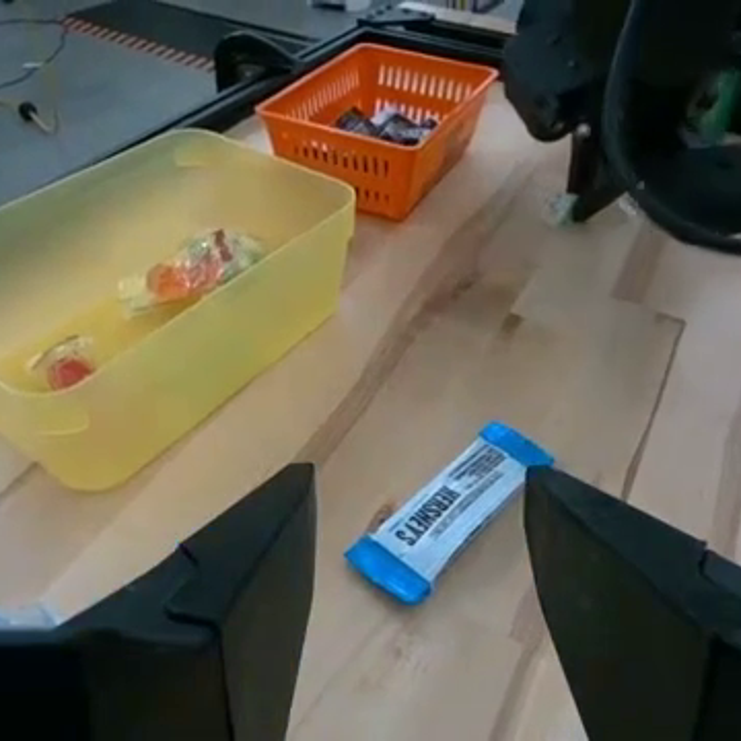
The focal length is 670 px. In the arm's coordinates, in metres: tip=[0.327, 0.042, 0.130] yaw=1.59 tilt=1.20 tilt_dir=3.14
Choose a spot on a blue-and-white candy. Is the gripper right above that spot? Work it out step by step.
Blue-and-white candy: pixel (449, 511)
Where the gripper would land: below the image
Gap right in the image ≈ 0.030 m
Gap up in the image ≈ 0.088 m
Image right, in the arm's axes = (cos(yaw), sin(yaw)) = (cos(1.59), sin(1.59)) = (-0.019, 1.000)
Image up, in the arm's axes = (-sin(yaw), cos(yaw)) = (-1.000, -0.019)
Move = gap right · image right + gap up · image up = 0.030 · (-0.019, 1.000) + 0.088 · (-1.000, -0.019) = (-0.089, 0.028) m
Target = tip + move = (0.327, 0.042) + (-0.089, 0.028) = (0.238, 0.070) m
Distance to move = √((-0.089)² + 0.028²) = 0.093 m
Lined up (within 0.02 m)? 0.093 ≥ 0.02, so no
